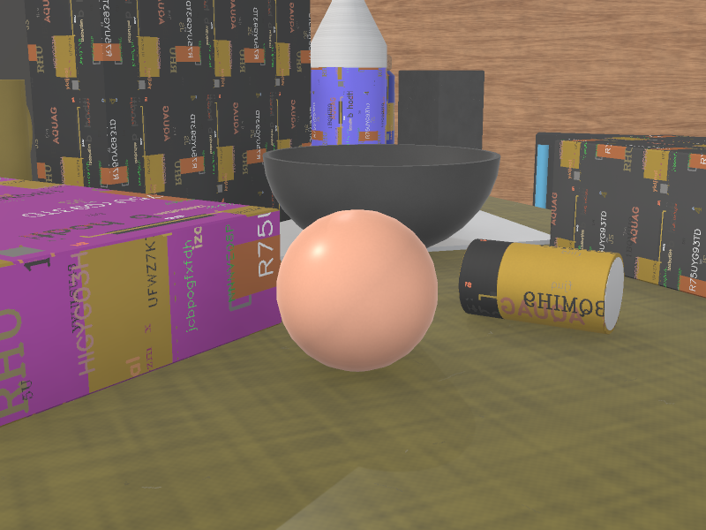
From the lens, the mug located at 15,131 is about 0.708 m away.
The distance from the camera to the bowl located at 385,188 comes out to 0.450 m.
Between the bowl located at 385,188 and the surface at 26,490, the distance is 0.266 m.
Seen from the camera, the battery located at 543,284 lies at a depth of 0.350 m.
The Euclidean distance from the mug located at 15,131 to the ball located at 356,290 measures 0.521 m.
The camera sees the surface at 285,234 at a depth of 0.554 m.
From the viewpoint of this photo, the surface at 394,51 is 4.173 m away.
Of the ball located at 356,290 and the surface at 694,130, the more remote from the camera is the surface at 694,130.
